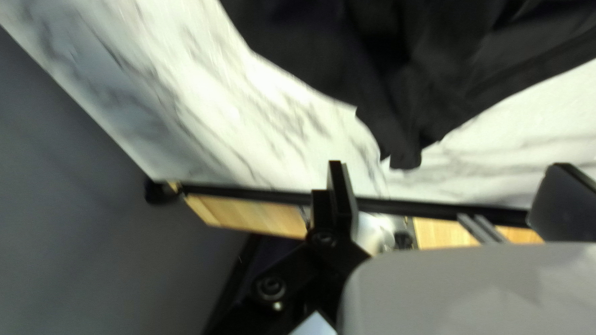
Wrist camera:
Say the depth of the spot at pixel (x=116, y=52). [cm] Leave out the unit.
40.8

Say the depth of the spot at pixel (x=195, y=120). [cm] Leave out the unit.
46.2

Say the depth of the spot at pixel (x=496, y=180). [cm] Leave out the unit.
35.8

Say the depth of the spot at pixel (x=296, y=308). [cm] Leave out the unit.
9.8

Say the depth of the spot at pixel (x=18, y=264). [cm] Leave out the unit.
49.5

